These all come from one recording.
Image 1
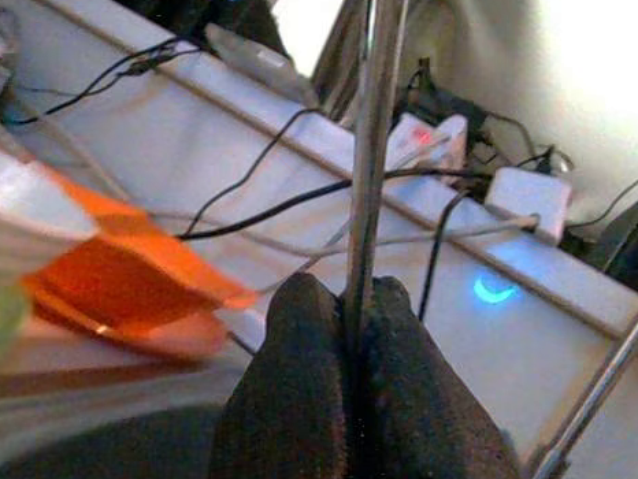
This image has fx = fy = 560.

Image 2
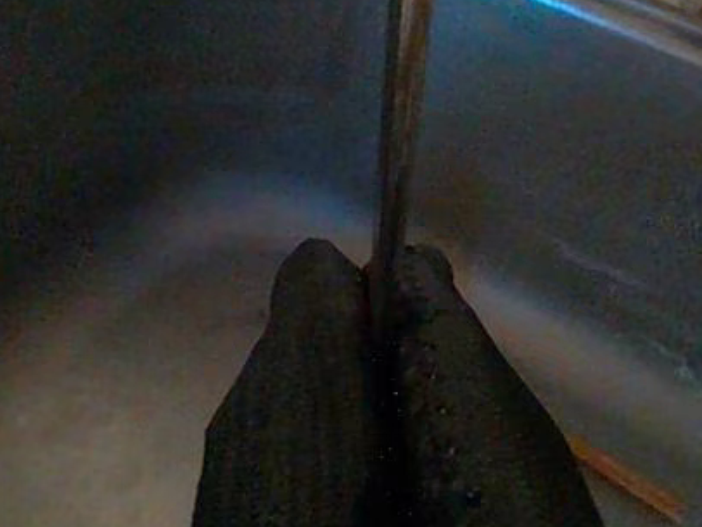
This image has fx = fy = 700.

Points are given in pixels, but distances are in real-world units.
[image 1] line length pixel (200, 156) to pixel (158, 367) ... 28.6 cm
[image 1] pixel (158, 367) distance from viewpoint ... 36.0 cm
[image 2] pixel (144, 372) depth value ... 31.9 cm
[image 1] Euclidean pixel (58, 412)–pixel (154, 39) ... 48.2 cm
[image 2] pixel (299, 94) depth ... 34.1 cm
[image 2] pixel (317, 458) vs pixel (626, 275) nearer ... pixel (317, 458)
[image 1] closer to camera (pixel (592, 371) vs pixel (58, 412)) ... pixel (58, 412)
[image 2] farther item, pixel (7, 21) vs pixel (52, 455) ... pixel (52, 455)
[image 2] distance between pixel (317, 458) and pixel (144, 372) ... 27.7 cm
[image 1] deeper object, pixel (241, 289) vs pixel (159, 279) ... pixel (241, 289)
